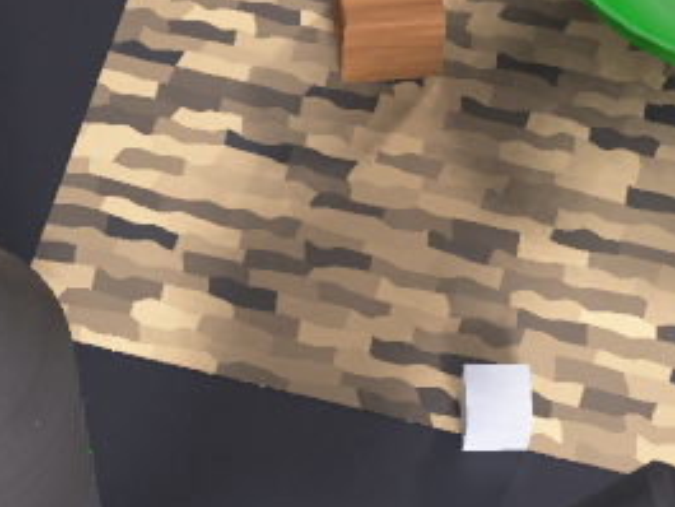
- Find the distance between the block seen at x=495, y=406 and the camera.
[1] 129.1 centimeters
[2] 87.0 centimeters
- 2
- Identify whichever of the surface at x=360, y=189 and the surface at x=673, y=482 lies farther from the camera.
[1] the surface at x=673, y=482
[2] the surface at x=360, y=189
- 2
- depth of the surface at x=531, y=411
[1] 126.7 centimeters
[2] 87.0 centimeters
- 2
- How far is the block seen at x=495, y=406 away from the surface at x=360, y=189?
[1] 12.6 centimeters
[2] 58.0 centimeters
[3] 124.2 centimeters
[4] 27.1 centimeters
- 1
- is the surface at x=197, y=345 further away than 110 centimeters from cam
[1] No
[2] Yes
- 1
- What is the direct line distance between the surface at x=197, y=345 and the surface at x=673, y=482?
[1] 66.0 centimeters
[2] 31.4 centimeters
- 2
